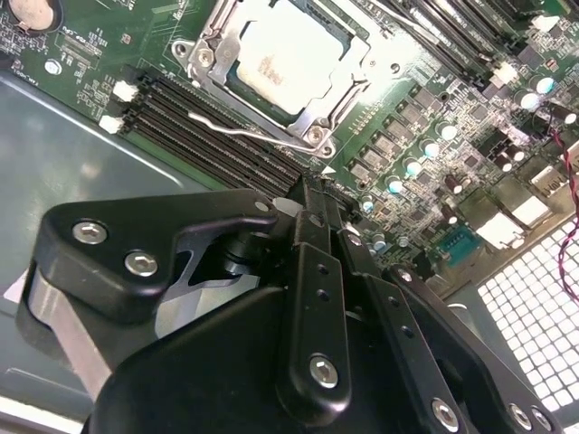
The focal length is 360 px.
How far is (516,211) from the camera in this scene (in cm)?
19.5

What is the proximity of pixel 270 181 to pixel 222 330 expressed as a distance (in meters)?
0.15

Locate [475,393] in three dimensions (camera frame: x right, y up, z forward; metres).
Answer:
(0.045, -0.043, 0.085)

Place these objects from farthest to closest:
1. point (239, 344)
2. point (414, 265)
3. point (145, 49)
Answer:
point (414, 265) → point (145, 49) → point (239, 344)

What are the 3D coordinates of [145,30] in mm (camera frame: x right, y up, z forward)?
(-71, 92, 176)

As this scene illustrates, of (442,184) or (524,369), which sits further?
(442,184)

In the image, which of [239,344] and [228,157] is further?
[228,157]

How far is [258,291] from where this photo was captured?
8.5 centimetres

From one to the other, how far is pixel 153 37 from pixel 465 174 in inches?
7.43

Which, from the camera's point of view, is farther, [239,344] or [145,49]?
[145,49]

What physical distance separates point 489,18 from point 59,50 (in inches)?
8.40

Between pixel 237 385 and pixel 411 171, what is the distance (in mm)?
173

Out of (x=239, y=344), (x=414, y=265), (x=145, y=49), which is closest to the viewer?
(x=239, y=344)

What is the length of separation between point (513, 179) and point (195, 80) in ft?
0.61

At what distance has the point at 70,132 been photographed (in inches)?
7.71

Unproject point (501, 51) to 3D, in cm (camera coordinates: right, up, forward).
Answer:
(10.2, 7.8, 16.9)

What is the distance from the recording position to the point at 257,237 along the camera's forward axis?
10.7 centimetres

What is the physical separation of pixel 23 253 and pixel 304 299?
0.28m

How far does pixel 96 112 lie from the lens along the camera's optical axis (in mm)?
200

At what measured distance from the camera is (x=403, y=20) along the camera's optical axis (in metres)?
0.17

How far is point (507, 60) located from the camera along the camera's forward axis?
0.548ft

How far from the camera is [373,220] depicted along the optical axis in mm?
233

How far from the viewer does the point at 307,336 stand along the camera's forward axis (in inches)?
2.68
